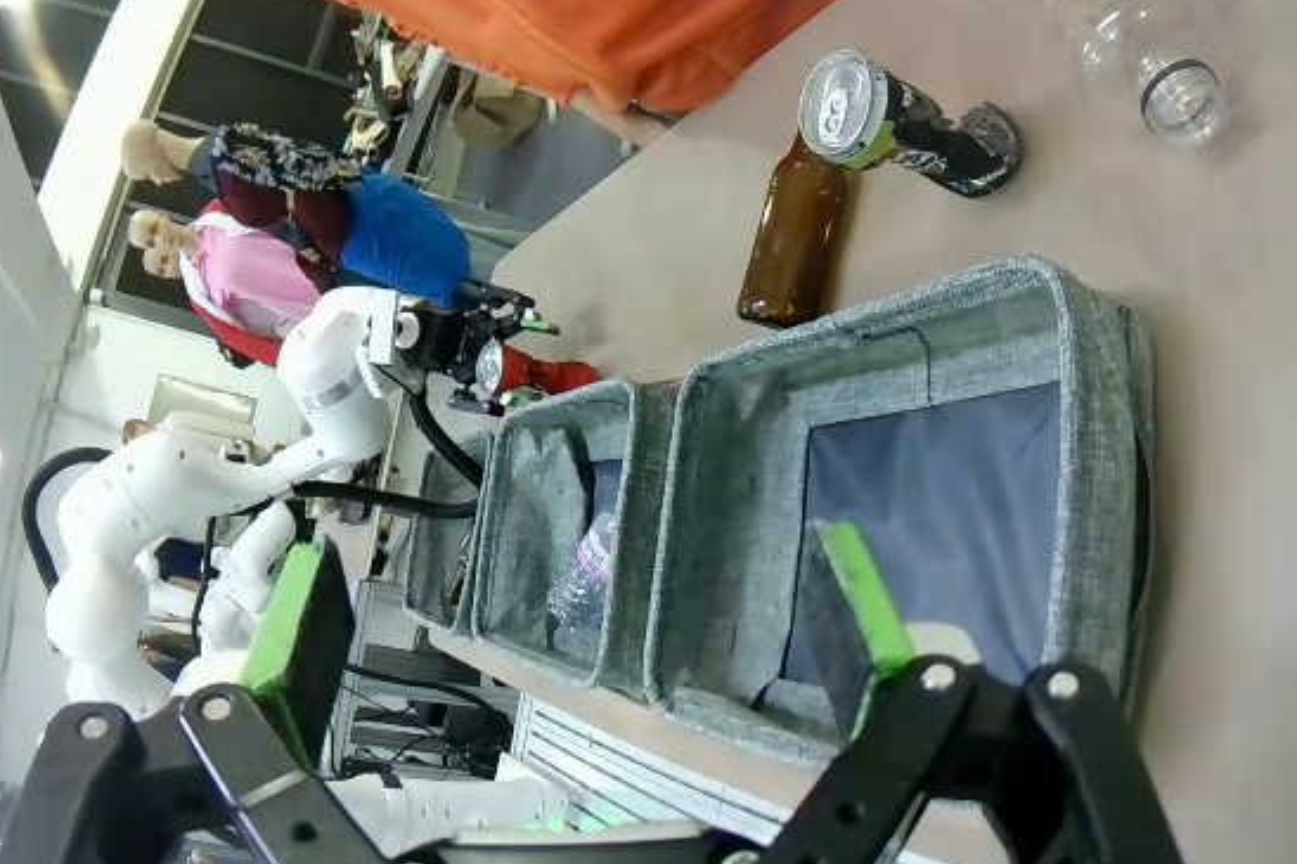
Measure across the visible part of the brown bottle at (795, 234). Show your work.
Real span ≈ 5.4 cm
Edges: (760, 225), (836, 245)
Span in pixels = sqrt((836 - 760)^2 + (245 - 225)^2) = 79 px
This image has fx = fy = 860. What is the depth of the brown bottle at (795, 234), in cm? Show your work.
Distance from the camera = focal length * real span / span in pixels = 860 * 5.4 / 79 = 58.8 cm
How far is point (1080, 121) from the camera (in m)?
0.390
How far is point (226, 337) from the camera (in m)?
3.088
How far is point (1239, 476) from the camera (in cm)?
27.0
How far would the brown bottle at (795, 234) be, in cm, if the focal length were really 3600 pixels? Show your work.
Distance from the camera = focal length * real span / span in pixels = 3600 * 5.4 / 79 = 246.1 cm
